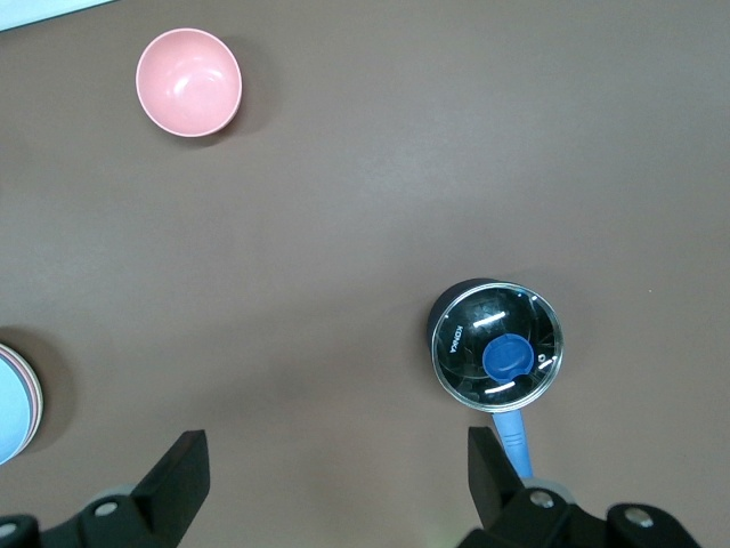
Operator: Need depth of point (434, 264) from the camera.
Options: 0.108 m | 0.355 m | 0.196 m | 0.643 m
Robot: 0.643 m
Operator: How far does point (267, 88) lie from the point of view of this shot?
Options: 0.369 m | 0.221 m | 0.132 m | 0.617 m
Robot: 0.617 m
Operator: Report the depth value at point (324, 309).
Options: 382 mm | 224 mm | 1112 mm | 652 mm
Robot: 652 mm
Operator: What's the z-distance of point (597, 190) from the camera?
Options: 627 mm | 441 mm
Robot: 627 mm
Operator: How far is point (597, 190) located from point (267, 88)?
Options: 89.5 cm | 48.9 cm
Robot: 48.9 cm
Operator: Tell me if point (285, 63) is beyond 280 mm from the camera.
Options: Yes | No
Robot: Yes
